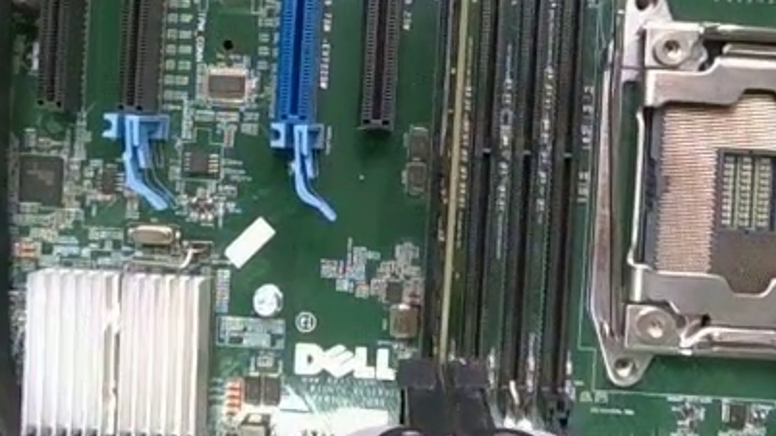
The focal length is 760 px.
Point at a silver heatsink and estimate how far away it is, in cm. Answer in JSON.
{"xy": [116, 344], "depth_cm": 18.9}
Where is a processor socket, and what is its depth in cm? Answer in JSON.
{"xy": [765, 128], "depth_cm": 19.2}
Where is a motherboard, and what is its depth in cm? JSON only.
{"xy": [464, 6], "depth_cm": 19.3}
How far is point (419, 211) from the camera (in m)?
0.20
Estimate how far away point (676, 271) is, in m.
0.19
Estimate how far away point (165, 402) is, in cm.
18.8
